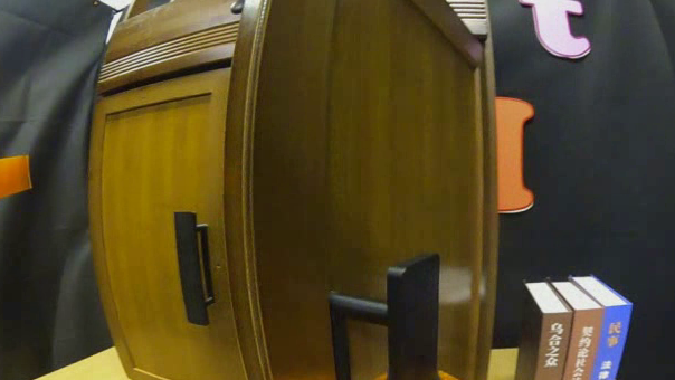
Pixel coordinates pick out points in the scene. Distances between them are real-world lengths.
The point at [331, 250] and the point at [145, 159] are 387 mm apart.
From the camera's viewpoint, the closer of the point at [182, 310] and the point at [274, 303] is the point at [274, 303].
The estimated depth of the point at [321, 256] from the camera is 156 mm.
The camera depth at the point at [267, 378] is 127 mm.
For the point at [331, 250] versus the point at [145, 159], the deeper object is the point at [145, 159].
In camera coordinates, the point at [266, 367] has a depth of 127 mm.
